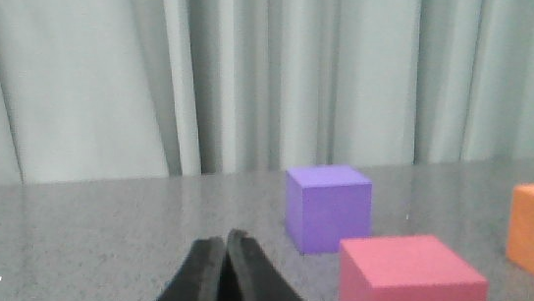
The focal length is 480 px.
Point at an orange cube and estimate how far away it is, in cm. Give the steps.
Position in the image: (522, 224)
Endpoints: (521, 185), (521, 266)
Span in the image = 266 - 185 = 81 px
True span ≈ 6.4 cm
Depth = focal length * true span / span in the image = 480 * 6.4 / 81 = 37.9 cm
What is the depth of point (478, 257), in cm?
40.1
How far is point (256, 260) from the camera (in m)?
0.10
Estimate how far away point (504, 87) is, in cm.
69.2
